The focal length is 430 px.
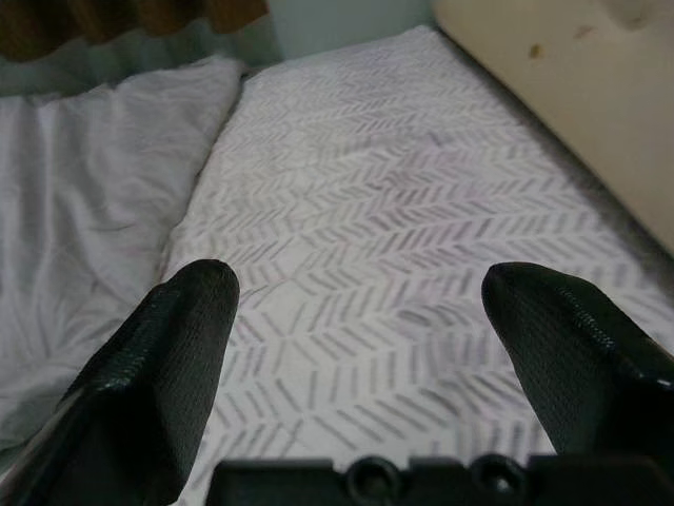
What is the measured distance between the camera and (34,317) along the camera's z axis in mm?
404

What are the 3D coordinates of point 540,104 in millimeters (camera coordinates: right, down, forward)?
(233, -164, 486)

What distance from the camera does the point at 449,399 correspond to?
30.2cm

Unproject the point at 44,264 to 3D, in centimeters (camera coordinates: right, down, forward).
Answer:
(-32.0, 1.7, 46.2)

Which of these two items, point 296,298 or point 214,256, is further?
point 214,256

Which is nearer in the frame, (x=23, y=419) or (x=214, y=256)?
(x=23, y=419)

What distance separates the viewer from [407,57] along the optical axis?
0.802 m

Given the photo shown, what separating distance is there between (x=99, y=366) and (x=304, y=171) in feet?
1.692

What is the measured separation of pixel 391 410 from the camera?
30.5 centimetres

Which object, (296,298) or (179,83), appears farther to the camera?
(179,83)

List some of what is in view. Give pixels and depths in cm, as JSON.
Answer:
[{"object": "patterned cover", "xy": [357, 189], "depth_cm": 51.1}]

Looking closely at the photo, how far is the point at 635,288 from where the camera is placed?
13.57 inches

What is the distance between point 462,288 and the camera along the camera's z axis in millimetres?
371

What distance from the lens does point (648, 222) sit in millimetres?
338

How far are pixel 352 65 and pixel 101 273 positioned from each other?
1.950 ft

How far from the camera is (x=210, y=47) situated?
88.9cm

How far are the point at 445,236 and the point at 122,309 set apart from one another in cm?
31.7

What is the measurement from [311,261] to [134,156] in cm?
38.5
